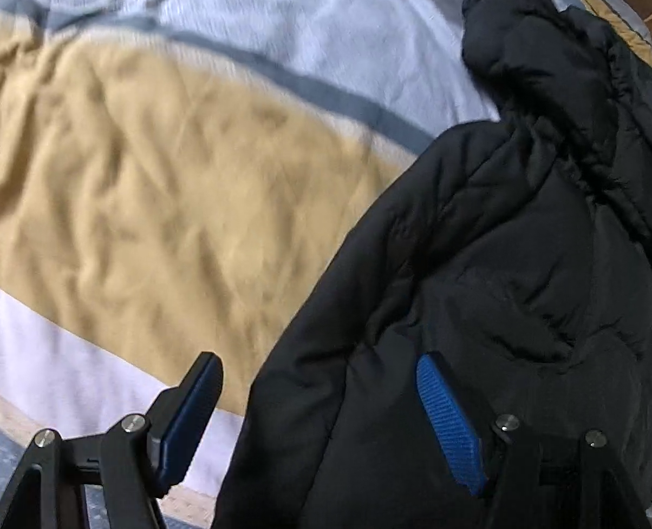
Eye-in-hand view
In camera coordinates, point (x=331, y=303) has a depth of 0.137 m.
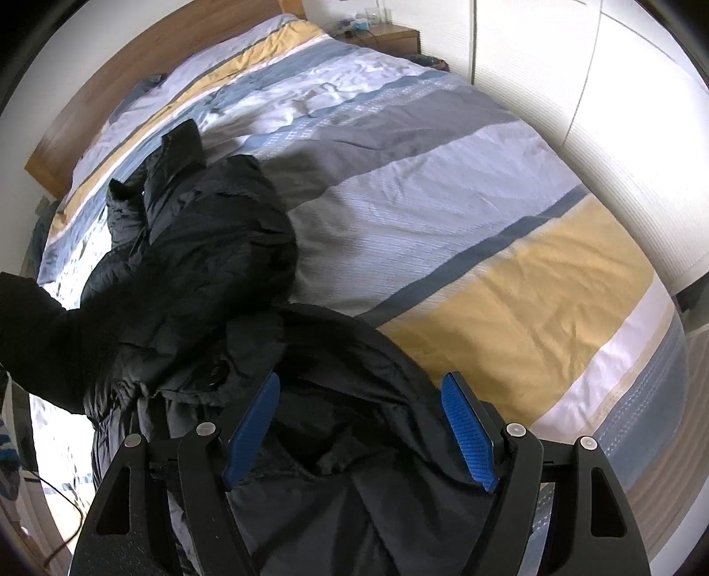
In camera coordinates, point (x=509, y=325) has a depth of 0.251 m.
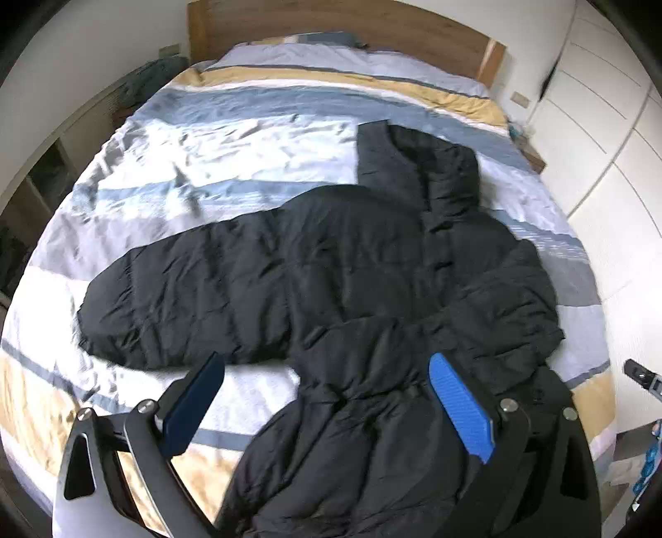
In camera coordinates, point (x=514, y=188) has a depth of 0.625 m.
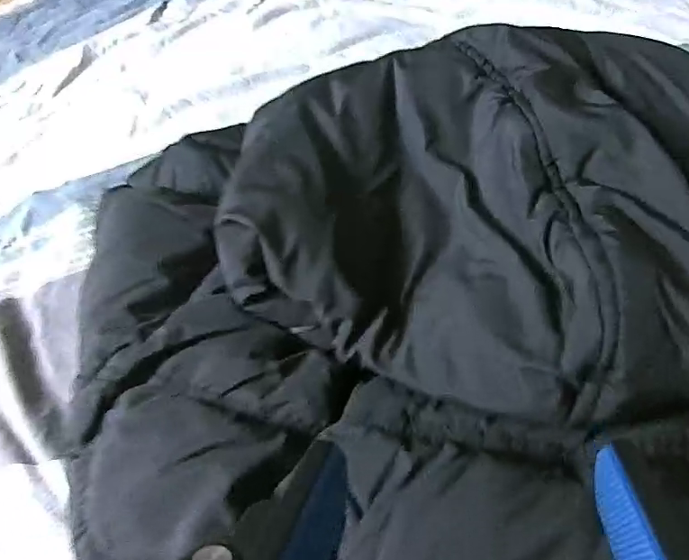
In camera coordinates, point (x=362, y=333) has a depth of 0.220 m.
